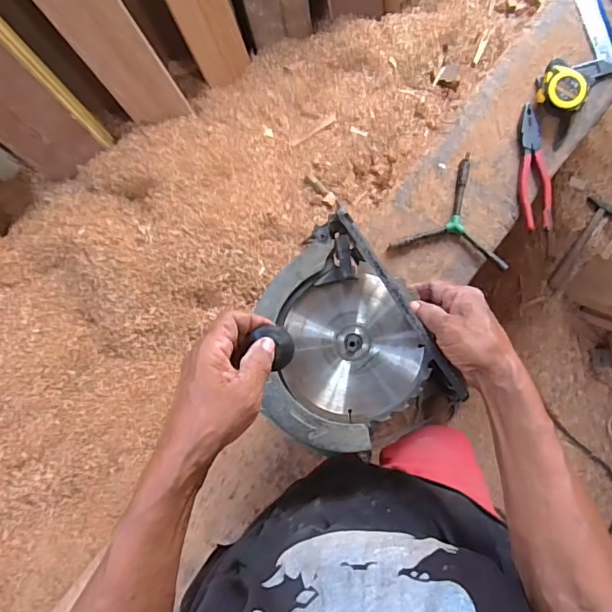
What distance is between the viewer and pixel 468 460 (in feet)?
2.31

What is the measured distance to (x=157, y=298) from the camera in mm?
881

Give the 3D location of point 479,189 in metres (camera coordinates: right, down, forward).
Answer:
(0.264, -0.176, 0.699)

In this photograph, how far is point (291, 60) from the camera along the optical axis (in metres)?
1.04

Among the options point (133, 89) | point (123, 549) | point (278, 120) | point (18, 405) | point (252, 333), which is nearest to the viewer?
point (123, 549)

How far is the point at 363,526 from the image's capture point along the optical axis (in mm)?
445

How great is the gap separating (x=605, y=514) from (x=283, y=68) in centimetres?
137.4

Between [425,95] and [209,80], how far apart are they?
458mm

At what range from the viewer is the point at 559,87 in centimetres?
65.7

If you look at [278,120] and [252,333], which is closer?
[252,333]

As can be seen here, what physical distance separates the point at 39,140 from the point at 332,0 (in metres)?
0.63

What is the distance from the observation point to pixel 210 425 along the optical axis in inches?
15.40

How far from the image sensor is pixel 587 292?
1.20 m

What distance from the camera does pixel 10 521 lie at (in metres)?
0.79

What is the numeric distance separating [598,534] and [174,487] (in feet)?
1.11

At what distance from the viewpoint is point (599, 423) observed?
4.003 feet

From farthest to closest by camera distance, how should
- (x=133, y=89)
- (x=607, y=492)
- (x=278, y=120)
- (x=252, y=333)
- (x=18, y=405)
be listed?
(x=607, y=492)
(x=278, y=120)
(x=133, y=89)
(x=18, y=405)
(x=252, y=333)

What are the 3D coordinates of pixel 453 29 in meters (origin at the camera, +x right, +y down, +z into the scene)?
(0.340, -0.629, 1.062)

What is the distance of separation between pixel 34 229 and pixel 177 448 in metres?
0.70

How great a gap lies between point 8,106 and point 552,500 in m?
0.94

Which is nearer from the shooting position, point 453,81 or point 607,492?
point 453,81

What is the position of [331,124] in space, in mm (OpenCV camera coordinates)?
(59, -370, 986)

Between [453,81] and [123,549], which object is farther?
[453,81]
